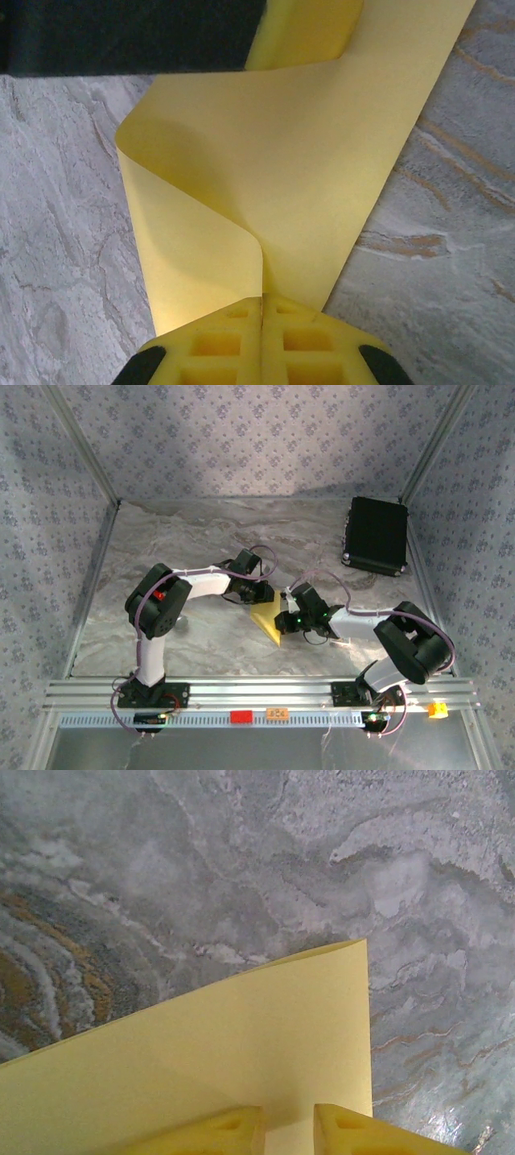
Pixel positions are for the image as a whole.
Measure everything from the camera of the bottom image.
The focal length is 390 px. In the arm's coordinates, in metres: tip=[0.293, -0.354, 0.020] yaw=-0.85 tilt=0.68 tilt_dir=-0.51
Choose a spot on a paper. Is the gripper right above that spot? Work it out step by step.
Paper: pixel (236, 1040)
Going straight down, the gripper lands at: (279, 1120)
Offset right in the image ≈ -0.012 m
Offset up in the image ≈ 0.025 m
Image right, in the arm's axes = (cos(yaw), sin(yaw)) = (cos(-0.85), sin(-0.85)) = (0.660, -0.751)
Image up, in the arm's axes = (-sin(yaw), cos(yaw)) = (0.751, 0.660)
Move = offset right × image right + offset up × image up = -0.012 × (0.660, -0.751) + 0.025 × (0.751, 0.660) = (0.011, 0.026) m
New position = tip + move = (0.293, -0.354) + (0.011, 0.026) = (0.304, -0.328) m
Length of the move = √(0.011² + 0.026²) = 0.028 m
Lined up (within 0.02 m)? 0.028 ≥ 0.02, so no
